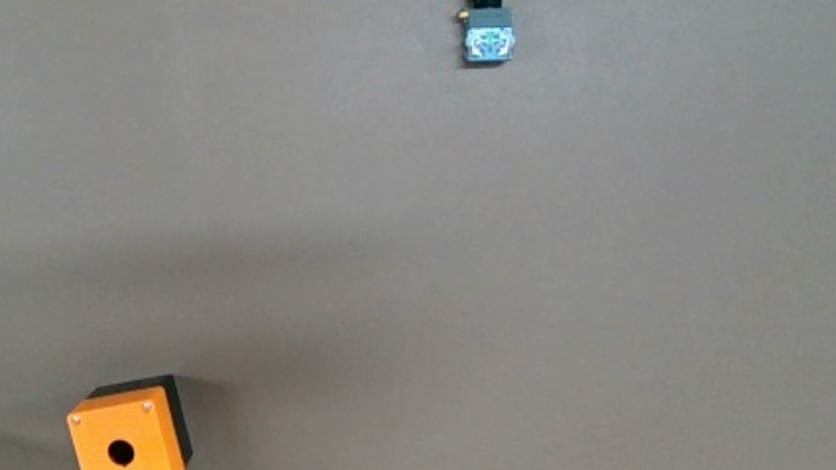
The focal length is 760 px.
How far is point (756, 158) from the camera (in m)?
0.607
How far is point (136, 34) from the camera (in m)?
0.609
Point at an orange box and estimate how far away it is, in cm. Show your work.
Pixel: (130, 437)
Endpoints: (76, 453), (185, 426)
Apparent size = √((185 - 76)² + (453 - 426)²) = 112 px
Physical size ≈ 8.8 cm
Depth = focal length × physical size / apparent size = 760 × 8.8 / 112 = 59.7 cm
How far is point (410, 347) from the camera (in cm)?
64.4
